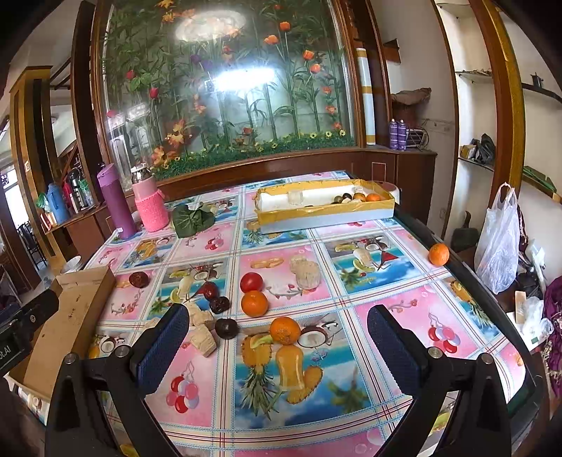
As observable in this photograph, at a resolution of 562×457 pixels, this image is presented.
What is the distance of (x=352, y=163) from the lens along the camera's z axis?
136.3 cm

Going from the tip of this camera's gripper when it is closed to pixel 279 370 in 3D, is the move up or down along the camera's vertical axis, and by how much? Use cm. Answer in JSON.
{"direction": "down", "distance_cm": 9.2}

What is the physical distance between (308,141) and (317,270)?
129.2 cm

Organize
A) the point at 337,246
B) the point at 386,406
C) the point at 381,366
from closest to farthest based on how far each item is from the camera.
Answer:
the point at 386,406 → the point at 381,366 → the point at 337,246

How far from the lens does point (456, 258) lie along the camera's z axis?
26.9cm

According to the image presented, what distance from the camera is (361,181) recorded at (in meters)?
0.55

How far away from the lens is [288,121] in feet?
4.20

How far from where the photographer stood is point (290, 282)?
0.30 meters

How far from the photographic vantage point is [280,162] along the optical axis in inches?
51.46

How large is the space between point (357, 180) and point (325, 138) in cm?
93.6

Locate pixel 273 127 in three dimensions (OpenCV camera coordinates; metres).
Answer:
(-0.028, -0.767, 1.289)

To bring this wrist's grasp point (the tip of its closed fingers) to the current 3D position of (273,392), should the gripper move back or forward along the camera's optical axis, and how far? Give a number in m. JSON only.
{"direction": "forward", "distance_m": 0.040}

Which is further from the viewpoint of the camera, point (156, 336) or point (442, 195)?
point (442, 195)

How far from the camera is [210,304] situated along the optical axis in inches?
10.36

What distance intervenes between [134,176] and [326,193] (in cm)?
51.8

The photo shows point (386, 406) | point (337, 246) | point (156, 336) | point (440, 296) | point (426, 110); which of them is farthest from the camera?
point (426, 110)

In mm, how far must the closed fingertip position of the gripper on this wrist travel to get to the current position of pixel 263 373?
114

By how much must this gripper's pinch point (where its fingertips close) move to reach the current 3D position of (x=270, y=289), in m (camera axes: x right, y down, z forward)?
(-0.011, 0.028, 0.167)

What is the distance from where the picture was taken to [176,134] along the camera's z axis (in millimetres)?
1171

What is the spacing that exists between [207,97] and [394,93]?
4.581 ft

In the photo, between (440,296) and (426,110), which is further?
(426,110)

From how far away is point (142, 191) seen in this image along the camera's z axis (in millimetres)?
470

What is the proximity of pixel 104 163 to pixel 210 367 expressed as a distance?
177.8cm

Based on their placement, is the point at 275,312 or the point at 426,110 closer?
the point at 275,312

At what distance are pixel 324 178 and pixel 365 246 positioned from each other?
0.34 meters

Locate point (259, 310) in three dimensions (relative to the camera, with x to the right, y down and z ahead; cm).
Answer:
(-2.2, 8.0, 24.7)

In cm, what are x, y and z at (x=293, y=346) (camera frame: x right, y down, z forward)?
(1.7, 11.2, 21.4)
